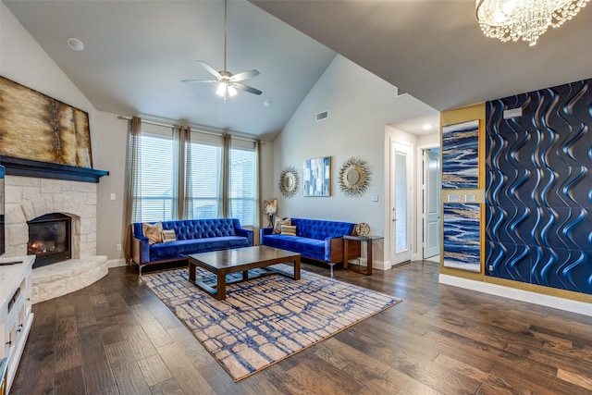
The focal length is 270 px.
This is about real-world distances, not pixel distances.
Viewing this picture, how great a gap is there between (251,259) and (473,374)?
2.62 metres

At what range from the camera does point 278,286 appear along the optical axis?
383cm

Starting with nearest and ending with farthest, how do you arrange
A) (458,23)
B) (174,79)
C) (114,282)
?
1. (458,23)
2. (114,282)
3. (174,79)

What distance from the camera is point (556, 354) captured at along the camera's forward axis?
2.20 m

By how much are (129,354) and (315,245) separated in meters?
3.21

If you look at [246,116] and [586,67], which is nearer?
[586,67]

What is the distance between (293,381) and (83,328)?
215cm

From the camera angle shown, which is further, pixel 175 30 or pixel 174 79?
pixel 174 79

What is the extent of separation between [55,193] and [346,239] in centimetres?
455

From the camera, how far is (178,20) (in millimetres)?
3918

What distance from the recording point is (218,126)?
6.23 metres

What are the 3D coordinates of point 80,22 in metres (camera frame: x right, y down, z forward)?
(-2.88, -2.33, 3.60)

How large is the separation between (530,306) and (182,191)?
19.5 feet

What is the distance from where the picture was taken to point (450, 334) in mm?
2518

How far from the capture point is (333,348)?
2273mm

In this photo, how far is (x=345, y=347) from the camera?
90.0 inches

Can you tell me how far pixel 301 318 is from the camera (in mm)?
2811

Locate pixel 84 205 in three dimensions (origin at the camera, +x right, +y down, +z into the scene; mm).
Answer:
(-3462, 136, 4414)

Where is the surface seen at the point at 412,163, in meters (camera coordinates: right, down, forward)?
(2.39, -0.71, 5.55)

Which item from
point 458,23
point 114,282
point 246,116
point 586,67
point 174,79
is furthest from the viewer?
point 246,116

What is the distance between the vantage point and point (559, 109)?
3.17 meters

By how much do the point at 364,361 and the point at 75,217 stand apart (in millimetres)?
4750

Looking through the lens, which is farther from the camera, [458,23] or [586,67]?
[586,67]
